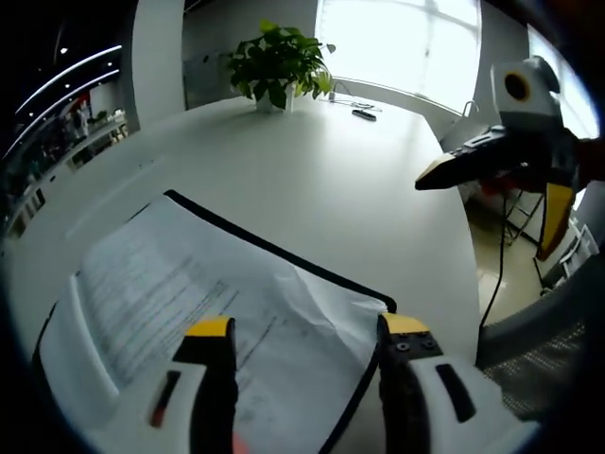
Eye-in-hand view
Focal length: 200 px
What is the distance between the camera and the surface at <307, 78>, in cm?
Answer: about 53.8 centimeters
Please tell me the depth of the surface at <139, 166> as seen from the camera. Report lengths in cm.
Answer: about 31.1 centimeters
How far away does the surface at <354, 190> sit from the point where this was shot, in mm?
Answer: about 260 millimeters
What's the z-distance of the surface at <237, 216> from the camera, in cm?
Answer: about 21.1 centimeters
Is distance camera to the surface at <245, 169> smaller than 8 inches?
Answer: no
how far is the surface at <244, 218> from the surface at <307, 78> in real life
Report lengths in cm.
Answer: about 59.3 centimeters
